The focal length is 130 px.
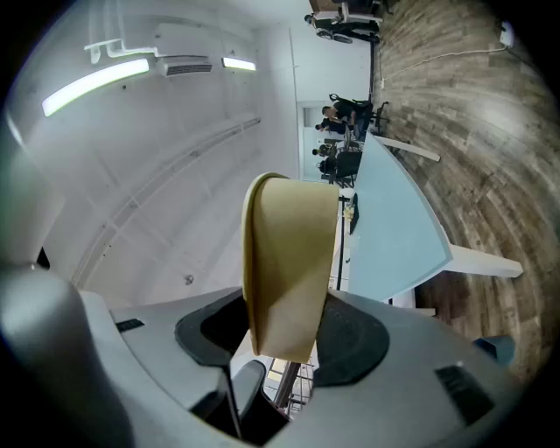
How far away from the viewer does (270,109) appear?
3570mm

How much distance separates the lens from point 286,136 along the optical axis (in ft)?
13.498

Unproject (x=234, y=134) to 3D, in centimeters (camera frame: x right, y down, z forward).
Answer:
(-132.1, -248.4, 315.2)

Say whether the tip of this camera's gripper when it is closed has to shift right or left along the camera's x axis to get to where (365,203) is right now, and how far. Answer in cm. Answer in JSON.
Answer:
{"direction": "right", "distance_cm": 65.8}

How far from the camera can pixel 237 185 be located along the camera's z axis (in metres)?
4.093

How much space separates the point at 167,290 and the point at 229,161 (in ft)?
12.025

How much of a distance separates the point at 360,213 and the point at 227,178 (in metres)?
3.626

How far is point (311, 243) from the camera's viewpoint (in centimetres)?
6.8

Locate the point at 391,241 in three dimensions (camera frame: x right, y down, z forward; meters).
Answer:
(0.475, 0.080, 0.470)

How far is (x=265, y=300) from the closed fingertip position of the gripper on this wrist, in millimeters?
30

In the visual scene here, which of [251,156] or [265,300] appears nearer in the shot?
[265,300]

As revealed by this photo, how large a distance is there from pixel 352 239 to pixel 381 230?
0.574m

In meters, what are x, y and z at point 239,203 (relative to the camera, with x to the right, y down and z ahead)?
(-1.454, -0.688, 4.398)

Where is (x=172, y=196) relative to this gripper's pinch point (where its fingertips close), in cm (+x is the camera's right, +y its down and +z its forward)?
(-214.6, -58.7, 204.7)

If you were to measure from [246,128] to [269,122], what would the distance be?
0.967 metres

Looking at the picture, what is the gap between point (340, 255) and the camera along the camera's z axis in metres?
1.348

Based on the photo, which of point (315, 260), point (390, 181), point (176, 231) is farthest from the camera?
point (176, 231)

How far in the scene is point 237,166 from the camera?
3.864 m

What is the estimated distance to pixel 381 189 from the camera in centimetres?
65.5

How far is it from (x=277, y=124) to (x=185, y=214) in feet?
13.159

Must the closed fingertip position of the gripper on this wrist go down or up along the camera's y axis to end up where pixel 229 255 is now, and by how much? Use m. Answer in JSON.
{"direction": "down", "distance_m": 1.081}

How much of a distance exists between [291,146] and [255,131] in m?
1.455

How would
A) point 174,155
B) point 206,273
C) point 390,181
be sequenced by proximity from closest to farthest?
point 390,181 < point 174,155 < point 206,273

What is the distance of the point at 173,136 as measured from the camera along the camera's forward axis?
1740mm

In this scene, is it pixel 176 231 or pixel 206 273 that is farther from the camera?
pixel 206 273

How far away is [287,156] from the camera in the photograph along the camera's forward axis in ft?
15.234

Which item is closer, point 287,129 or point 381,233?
point 381,233
